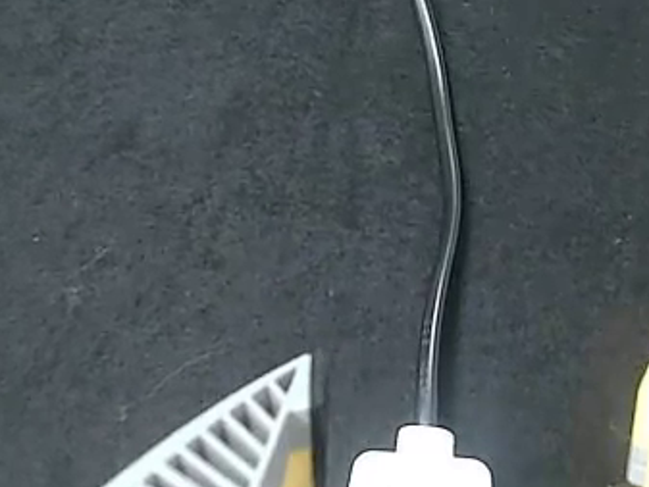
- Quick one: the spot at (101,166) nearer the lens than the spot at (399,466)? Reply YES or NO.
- NO
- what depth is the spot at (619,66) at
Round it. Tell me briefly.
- The depth is 23 centimetres.
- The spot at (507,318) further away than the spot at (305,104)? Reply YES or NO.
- NO
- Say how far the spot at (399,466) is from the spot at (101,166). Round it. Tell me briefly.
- It's about 11 centimetres.
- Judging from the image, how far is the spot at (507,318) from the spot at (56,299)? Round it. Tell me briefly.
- Roughly 11 centimetres in a straight line.
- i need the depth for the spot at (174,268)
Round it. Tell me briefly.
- 21 centimetres or so.
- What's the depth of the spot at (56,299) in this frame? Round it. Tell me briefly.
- 21 centimetres, roughly.
